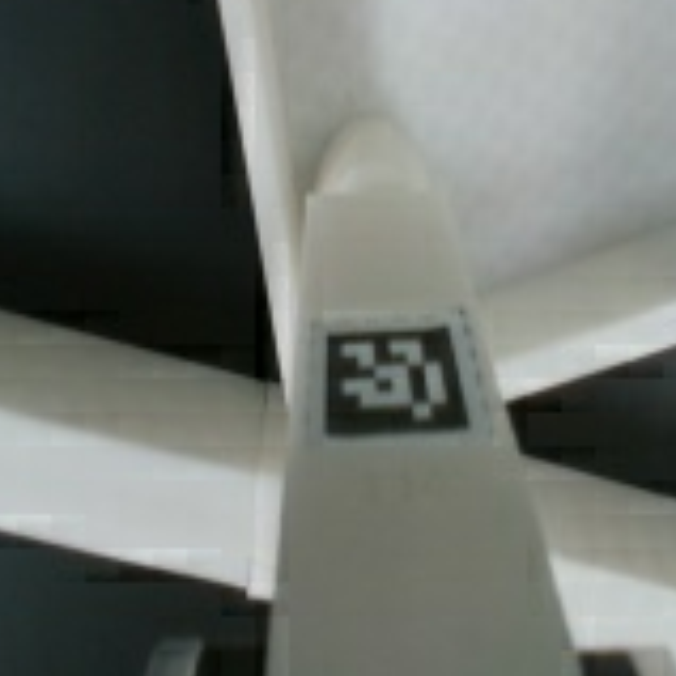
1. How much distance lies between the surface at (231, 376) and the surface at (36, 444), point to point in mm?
51 mm
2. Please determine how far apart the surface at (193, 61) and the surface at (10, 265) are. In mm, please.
63 mm
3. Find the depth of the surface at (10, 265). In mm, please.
194 mm
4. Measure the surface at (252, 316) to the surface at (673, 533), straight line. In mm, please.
129 mm
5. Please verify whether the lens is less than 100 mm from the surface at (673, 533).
No
